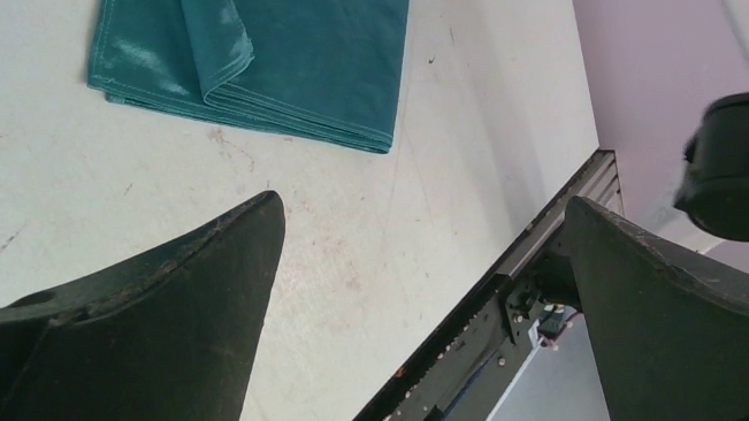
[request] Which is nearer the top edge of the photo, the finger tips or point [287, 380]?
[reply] the finger tips
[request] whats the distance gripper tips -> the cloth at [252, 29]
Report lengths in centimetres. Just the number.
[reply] 25.9
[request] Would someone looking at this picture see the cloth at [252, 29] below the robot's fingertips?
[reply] no
